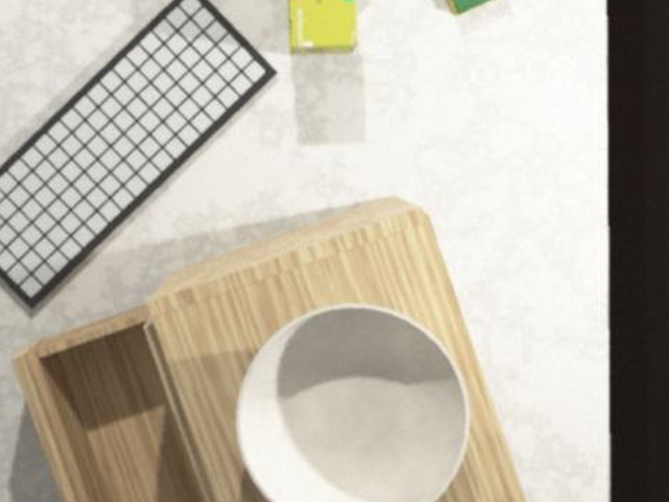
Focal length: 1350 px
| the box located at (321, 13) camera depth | 129 cm |
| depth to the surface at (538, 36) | 142 cm |
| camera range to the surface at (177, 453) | 142 cm |
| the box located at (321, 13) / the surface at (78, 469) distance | 50 cm |
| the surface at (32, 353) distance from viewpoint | 131 cm |
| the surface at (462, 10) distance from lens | 138 cm |
